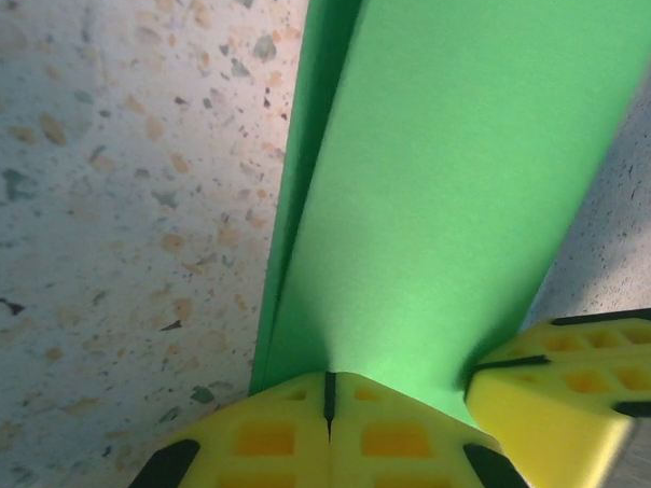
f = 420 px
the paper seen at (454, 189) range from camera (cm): 9.5
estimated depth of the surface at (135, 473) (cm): 7.1
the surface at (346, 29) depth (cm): 6.7
